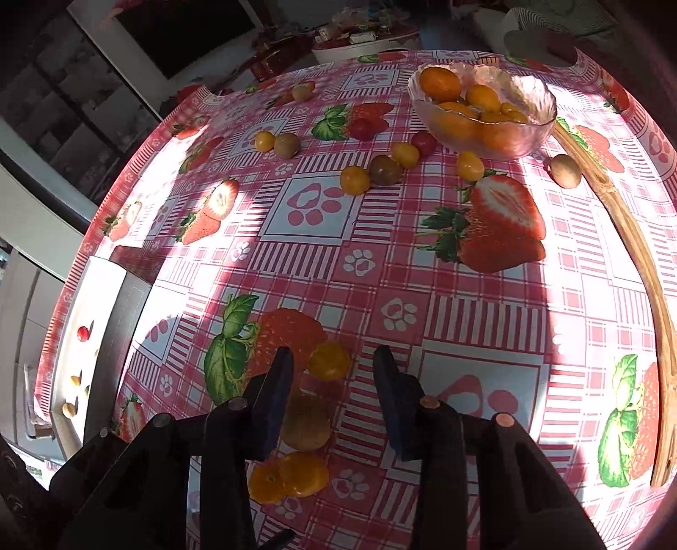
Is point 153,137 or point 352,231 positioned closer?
point 352,231

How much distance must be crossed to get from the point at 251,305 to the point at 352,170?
0.372 ft

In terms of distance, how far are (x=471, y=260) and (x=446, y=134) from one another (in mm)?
95

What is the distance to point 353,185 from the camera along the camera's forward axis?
167 millimetres

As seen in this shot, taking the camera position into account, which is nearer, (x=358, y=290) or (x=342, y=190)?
(x=358, y=290)

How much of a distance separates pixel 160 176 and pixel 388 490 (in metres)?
0.52

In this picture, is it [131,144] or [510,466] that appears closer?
[510,466]

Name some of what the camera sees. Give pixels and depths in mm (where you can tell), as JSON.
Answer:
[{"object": "long wooden stick", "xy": [635, 241]}, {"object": "white tray", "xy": [90, 305]}, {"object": "brownish fruit", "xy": [305, 423], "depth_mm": 104}]

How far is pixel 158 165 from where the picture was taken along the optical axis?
0.37 m

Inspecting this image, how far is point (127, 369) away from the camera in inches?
7.50

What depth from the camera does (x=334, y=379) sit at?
0.394 feet

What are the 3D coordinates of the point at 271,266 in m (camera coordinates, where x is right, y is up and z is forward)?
(-0.042, 0.016, 0.175)

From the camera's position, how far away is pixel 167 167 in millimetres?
367

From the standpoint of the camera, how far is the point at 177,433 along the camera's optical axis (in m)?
0.07

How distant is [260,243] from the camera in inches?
7.44

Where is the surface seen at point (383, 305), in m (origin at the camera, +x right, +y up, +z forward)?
(0.027, -0.009, 0.137)

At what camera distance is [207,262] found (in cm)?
20.3

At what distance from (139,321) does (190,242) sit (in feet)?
0.32
